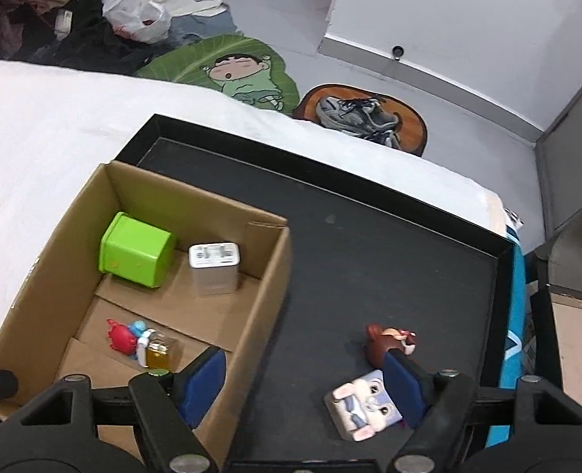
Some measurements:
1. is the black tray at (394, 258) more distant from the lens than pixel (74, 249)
yes
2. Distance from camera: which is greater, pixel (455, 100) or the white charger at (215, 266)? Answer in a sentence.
Depth comparison of pixel (455, 100) and the white charger at (215, 266): the farther is pixel (455, 100).
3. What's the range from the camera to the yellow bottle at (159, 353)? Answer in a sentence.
The depth at the yellow bottle at (159, 353) is 26.3 centimeters.
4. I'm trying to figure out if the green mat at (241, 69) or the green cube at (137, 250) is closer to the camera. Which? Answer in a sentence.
Between the green cube at (137, 250) and the green mat at (241, 69), the nearer to the camera turns out to be the green cube.
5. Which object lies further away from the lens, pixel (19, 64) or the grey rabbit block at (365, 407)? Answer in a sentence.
Of pixel (19, 64) and the grey rabbit block at (365, 407), the one with the larger depth is pixel (19, 64).
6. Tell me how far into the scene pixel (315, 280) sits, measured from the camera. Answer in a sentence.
The picture puts pixel (315, 280) at a depth of 34.5 centimeters.
